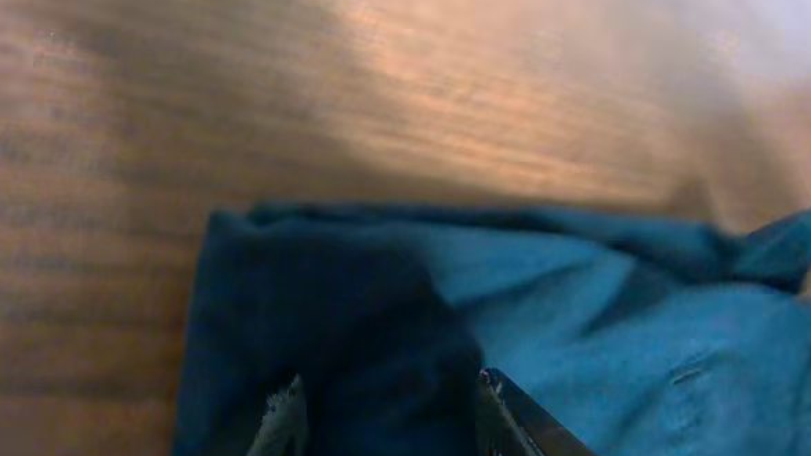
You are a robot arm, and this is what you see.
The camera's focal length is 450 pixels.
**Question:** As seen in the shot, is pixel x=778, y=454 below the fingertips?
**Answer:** Yes.

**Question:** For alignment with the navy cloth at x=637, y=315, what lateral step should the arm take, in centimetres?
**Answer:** Should be 9.5 centimetres to the right.

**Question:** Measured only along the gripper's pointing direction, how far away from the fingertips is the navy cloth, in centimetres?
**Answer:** 6.8 centimetres in the pointing direction.

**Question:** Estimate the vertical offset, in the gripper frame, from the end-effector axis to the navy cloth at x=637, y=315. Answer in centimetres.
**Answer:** Move the gripper 3.0 centimetres down.

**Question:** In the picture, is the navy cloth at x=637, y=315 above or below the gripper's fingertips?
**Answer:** In the picture, the navy cloth at x=637, y=315 is above the gripper's fingertips.

